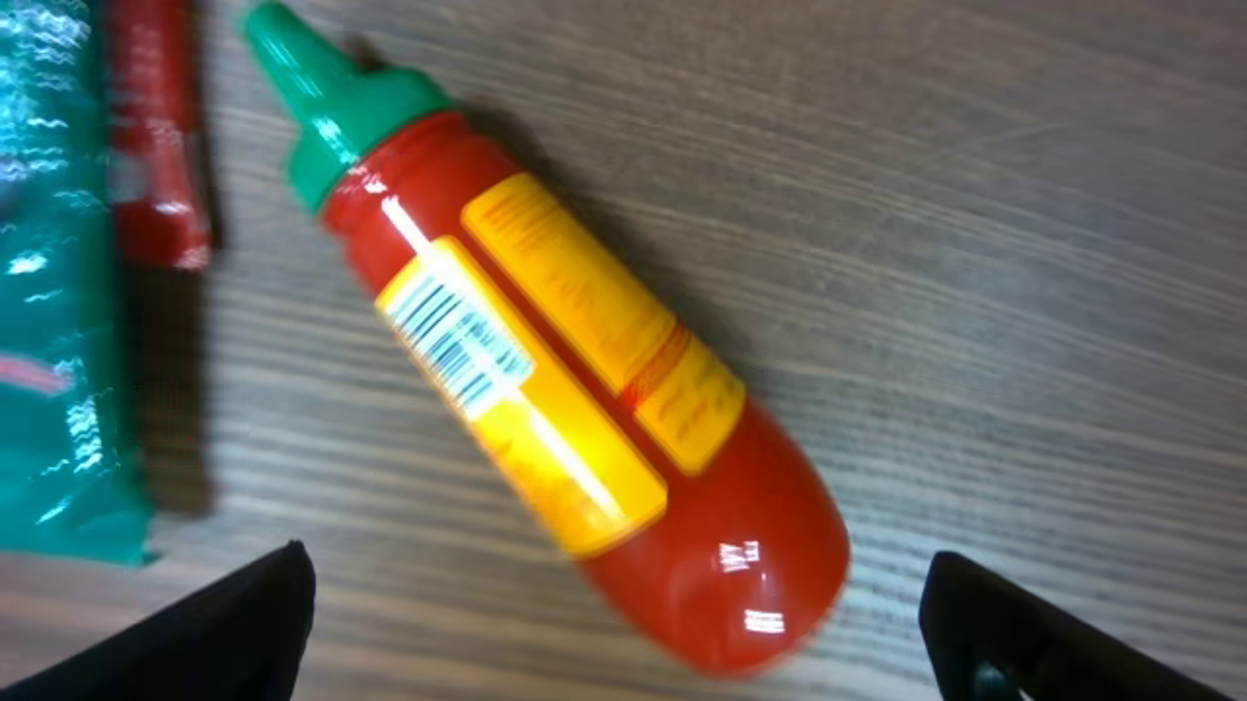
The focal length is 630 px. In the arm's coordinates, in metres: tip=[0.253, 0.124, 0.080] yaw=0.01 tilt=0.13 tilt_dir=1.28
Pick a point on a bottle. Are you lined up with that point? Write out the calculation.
Bottle: pixel (673, 489)
Where the gripper would land: (611, 474)
Error right in the image ≈ 0.012 m
Error up in the image ≈ -0.003 m
Image right, in the arm's axes = (cos(yaw), sin(yaw)) = (cos(0.01), sin(0.01)) = (1.000, 0.010)
Image up, in the arm's axes = (-sin(yaw), cos(yaw)) = (-0.010, 1.000)
Move = error right × image right + error up × image up = 0.012 × (1.000, 0.010) + (-0.003) × (-0.010, 1.000) = (0.012, -0.003) m
Target = tip + move = (0.253, 0.124) + (0.012, -0.003) = (0.265, 0.121) m
Length of the move = √(0.012² + (-0.003)²) = 0.012 m
Lined up (within 0.02 m)? 0.012 < 0.02, so yes
